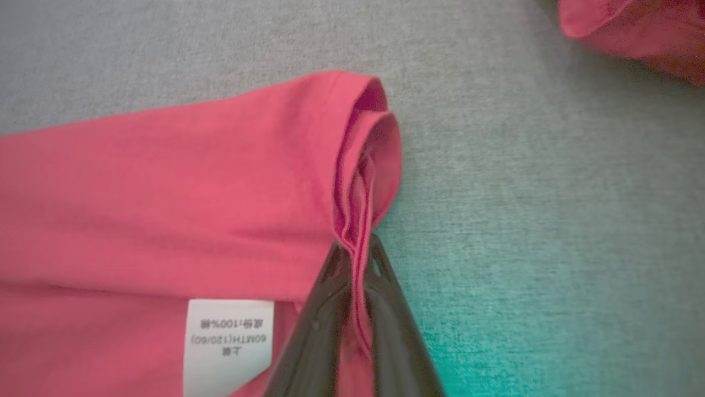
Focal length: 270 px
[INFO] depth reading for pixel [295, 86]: 10.8 centimeters.
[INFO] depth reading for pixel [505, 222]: 9.7 centimeters.
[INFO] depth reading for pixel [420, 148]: 10.7 centimeters.
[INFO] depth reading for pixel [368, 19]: 12.8 centimeters.
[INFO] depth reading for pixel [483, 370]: 8.8 centimeters.
